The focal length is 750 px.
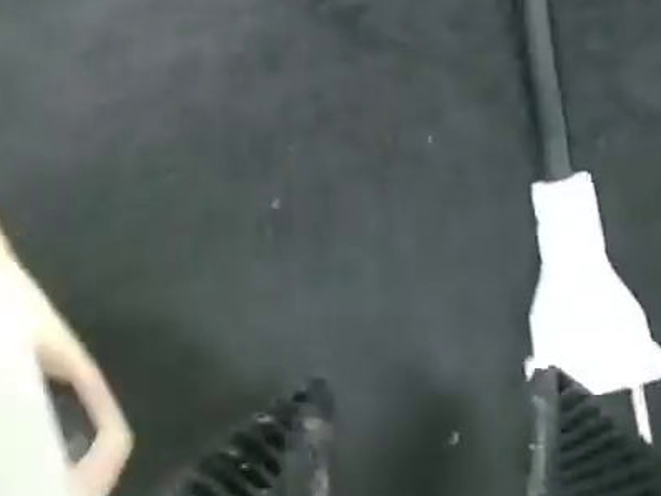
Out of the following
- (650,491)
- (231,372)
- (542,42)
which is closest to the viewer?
(650,491)

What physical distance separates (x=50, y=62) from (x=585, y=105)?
0.306 feet

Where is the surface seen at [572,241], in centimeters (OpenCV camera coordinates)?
(4.7, -0.1, 14.2)

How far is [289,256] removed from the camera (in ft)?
0.482

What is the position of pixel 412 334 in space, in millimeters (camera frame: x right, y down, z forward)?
(17, 18, 152)

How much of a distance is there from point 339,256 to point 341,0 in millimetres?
46

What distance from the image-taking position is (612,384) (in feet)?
0.503

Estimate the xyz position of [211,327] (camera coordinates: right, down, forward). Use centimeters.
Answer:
(-2.4, 1.6, 15.4)

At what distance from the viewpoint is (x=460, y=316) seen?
5.89 inches

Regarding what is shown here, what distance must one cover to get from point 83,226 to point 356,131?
54 millimetres

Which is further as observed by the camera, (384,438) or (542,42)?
(384,438)

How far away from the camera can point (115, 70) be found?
5.34 inches

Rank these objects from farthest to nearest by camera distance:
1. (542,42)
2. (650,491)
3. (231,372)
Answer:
(231,372)
(542,42)
(650,491)

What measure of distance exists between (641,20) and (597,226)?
3.7 centimetres

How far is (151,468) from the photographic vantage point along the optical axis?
169 mm

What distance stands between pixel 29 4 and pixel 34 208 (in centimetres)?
3.6

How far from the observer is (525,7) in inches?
4.99

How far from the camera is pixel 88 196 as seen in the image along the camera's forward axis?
0.474 ft

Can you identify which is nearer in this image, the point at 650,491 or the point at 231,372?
the point at 650,491

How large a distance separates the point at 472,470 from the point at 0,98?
120mm

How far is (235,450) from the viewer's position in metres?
0.108

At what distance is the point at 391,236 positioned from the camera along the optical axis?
0.472 feet
